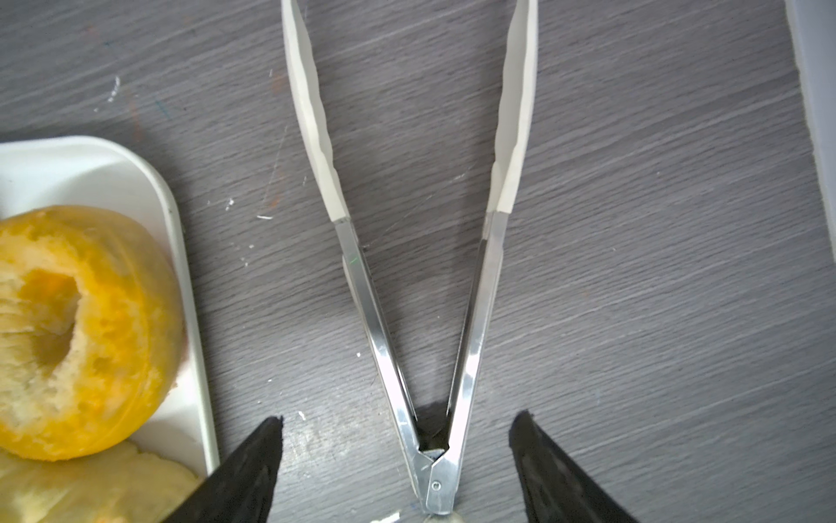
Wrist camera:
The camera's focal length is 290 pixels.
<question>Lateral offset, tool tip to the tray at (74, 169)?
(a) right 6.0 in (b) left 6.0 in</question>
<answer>(b) left 6.0 in</answer>
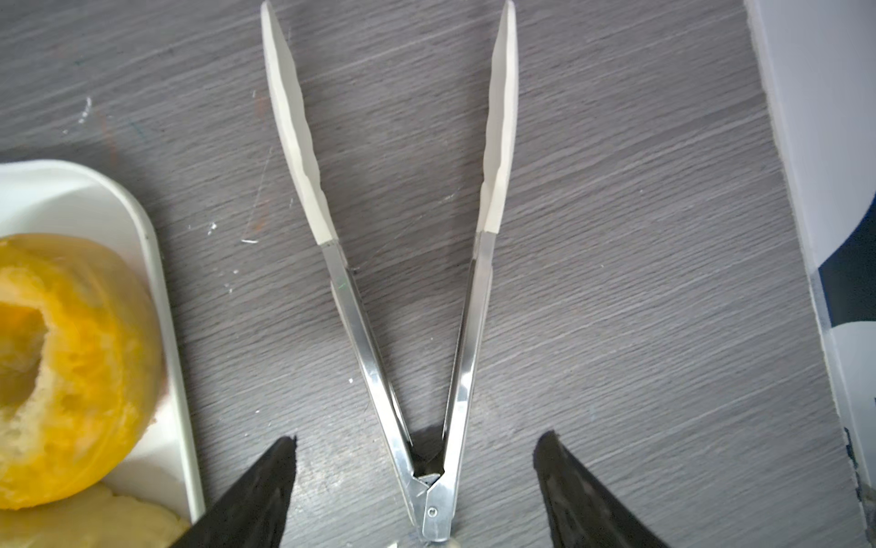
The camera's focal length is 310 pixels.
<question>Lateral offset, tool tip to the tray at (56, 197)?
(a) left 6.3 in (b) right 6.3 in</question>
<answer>(a) left 6.3 in</answer>
